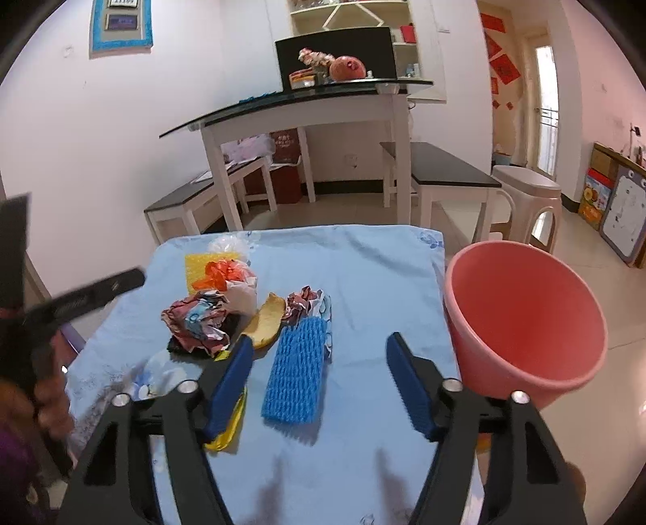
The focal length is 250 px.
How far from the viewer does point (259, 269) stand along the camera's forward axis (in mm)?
359

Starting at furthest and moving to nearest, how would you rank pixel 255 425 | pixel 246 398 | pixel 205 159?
pixel 205 159 > pixel 246 398 > pixel 255 425

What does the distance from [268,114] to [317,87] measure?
0.234 meters

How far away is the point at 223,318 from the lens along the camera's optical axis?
247 millimetres

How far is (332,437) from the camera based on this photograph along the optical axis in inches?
6.40

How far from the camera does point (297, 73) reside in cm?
116.2

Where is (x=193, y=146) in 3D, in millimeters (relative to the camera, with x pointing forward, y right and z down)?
(1281, -810, -812)

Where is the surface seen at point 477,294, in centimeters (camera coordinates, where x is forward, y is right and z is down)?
(29.2, 21.3, 2.7)

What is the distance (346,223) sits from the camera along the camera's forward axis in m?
1.499

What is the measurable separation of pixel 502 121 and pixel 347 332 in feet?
10.987

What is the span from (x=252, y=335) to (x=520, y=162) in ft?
11.707

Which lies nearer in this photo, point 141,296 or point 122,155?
point 141,296

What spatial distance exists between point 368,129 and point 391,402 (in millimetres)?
1842

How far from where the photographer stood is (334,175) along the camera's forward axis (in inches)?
72.89

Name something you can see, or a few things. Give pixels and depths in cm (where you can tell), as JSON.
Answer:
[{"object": "flat blue foam-mesh sleeve", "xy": [297, 375]}, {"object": "pink plastic bucket", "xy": [525, 322], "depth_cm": 27.2}, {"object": "orange-and-white plastic bag", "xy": [231, 283], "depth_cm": 24.0}, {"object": "curved yellow peel-like strip", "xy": [265, 321], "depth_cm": 26.4}]

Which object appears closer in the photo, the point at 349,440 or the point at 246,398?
the point at 349,440

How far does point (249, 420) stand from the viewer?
0.180 meters

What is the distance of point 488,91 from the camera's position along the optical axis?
3.633ft
